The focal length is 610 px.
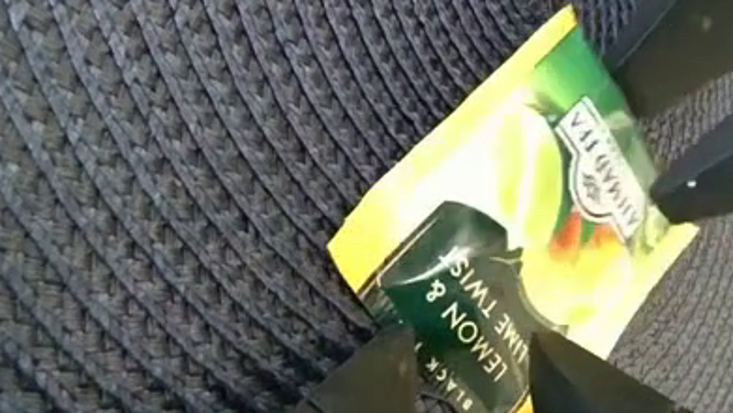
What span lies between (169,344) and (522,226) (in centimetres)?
6.4

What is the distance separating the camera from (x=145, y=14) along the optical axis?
9.3 centimetres

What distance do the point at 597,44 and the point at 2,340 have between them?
135 mm

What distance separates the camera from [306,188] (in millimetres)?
97

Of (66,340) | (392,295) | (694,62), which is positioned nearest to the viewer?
(66,340)

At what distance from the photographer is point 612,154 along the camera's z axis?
12.3cm

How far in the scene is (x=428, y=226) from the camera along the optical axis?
10.3cm

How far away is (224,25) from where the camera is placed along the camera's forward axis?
98 millimetres

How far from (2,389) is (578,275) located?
9.5 cm

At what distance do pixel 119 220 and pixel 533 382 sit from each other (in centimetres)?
6.6

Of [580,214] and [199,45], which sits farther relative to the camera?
[580,214]

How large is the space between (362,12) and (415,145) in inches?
0.97

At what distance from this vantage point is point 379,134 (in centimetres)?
10.6

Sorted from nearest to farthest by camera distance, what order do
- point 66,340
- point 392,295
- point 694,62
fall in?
point 66,340 < point 392,295 < point 694,62

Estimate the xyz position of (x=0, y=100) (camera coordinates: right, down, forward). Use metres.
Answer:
(-0.045, -0.013, 0.081)

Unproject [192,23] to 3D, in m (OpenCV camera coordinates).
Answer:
(-0.026, -0.027, 0.096)

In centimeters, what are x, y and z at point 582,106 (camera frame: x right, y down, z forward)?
(4.4, -2.0, 12.2)

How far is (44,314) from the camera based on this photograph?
7.8 cm

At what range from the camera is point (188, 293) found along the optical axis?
0.286 ft

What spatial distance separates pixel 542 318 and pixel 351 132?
0.050m

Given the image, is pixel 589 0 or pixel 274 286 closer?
pixel 274 286

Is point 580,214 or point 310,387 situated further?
point 580,214

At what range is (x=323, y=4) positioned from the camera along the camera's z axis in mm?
105
